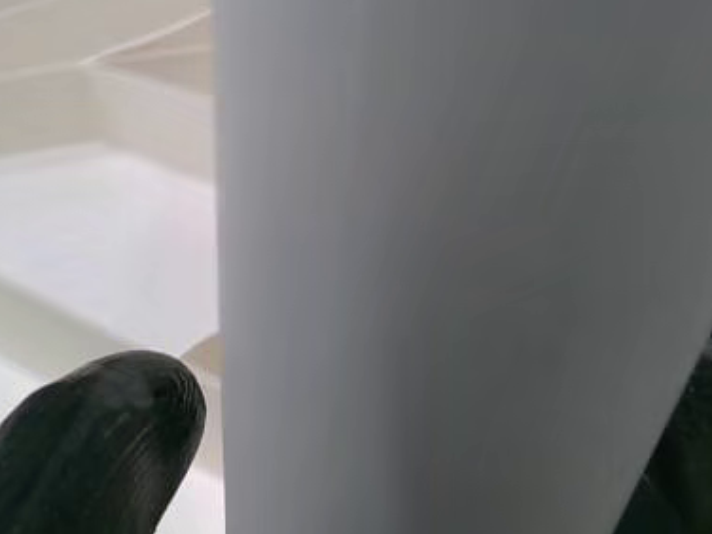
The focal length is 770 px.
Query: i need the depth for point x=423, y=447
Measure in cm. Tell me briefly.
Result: I'd estimate 5.6 cm.
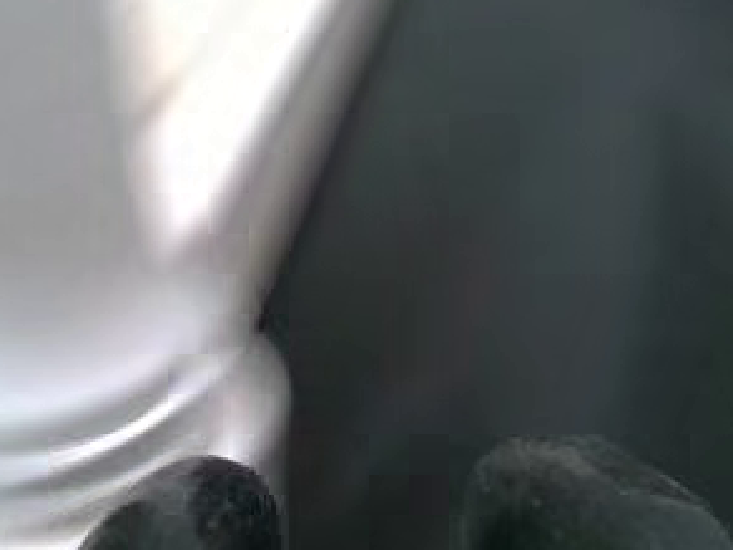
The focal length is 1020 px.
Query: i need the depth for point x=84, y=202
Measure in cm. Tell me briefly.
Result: I'd estimate 9.7 cm.
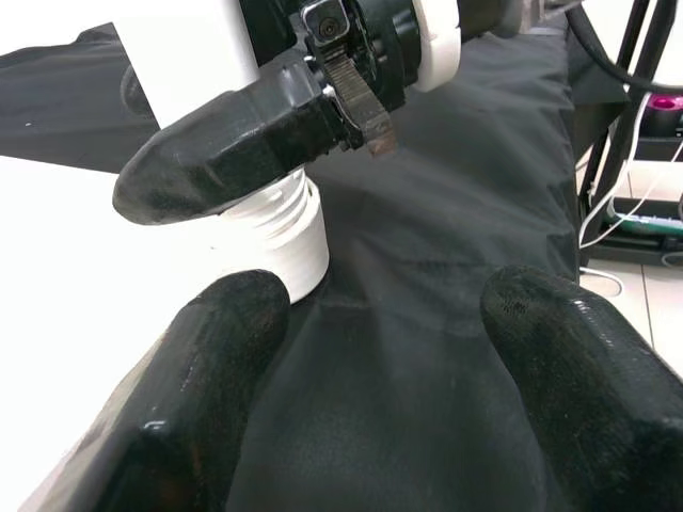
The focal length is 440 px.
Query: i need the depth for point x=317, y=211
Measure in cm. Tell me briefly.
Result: I'd estimate 17.4 cm.
